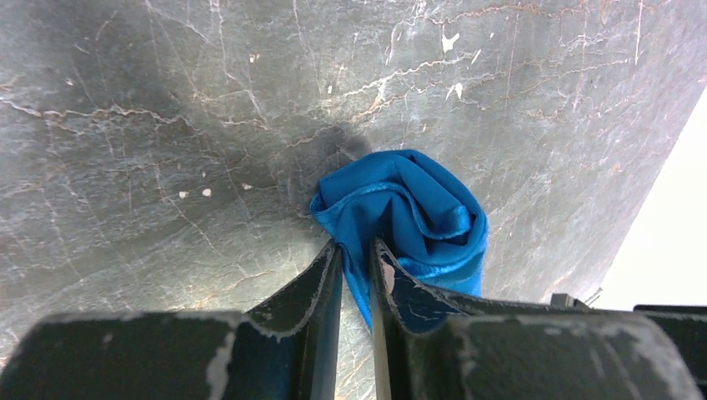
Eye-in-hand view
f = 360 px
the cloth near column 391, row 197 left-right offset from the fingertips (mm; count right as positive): 14
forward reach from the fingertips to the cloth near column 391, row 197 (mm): 8
